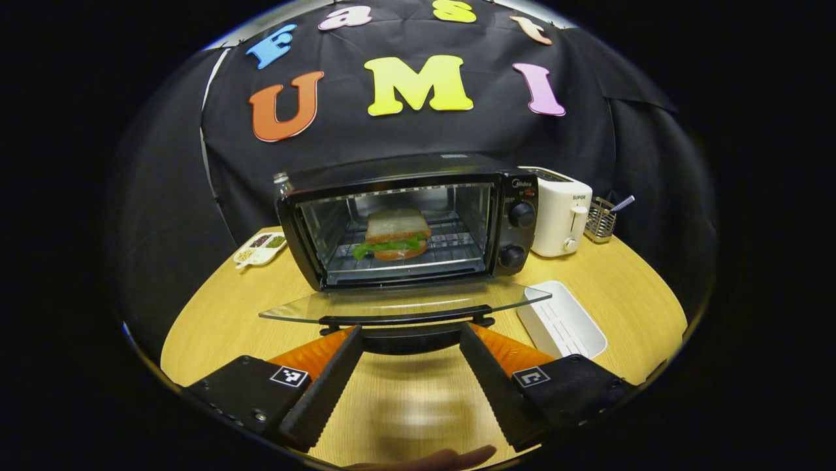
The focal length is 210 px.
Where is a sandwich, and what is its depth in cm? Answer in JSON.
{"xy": [399, 233], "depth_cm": 30.4}
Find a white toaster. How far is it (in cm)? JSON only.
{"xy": [564, 198], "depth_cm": 26.5}
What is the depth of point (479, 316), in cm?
15.0
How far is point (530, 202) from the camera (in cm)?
22.4
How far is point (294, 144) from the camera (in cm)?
54.4
